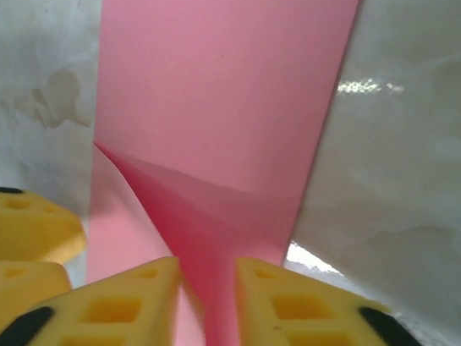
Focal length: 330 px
State the lateral offset of the paper seen at x=225, y=33 with respect to the gripper tips. 0.6cm right
wrist view, how much up or down to line the jaws with the paper seen at x=225, y=33? 5.9cm up
Tool tip moves 2cm along its heading. Still short of the paper seen at x=225, y=33 afterwards? Yes
